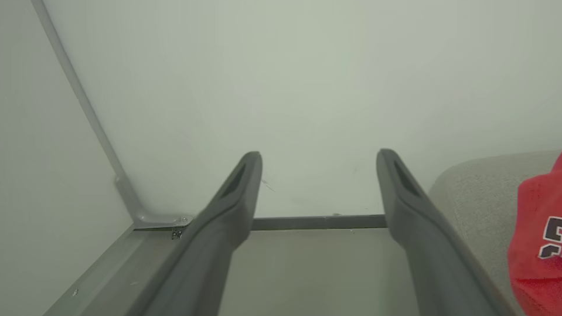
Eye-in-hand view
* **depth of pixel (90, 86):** 86.8 centimeters
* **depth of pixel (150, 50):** 76.2 centimeters
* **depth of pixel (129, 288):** 86.9 centimeters
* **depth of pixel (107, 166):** 94.9 centimeters
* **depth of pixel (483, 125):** 62.8 centimeters
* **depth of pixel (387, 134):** 69.9 centimeters
